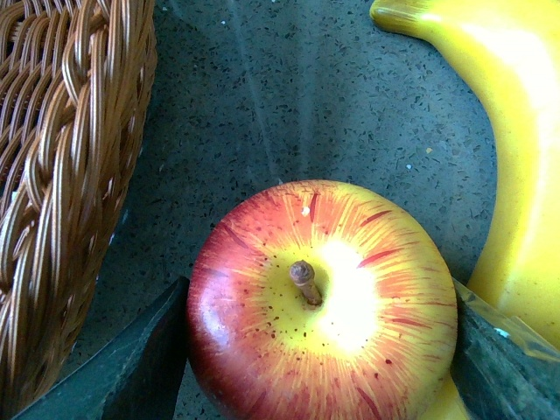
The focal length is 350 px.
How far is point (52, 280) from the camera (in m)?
0.077
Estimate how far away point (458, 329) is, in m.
0.078
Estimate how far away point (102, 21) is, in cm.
9.0
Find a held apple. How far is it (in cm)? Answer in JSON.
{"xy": [324, 289], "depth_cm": 8.2}
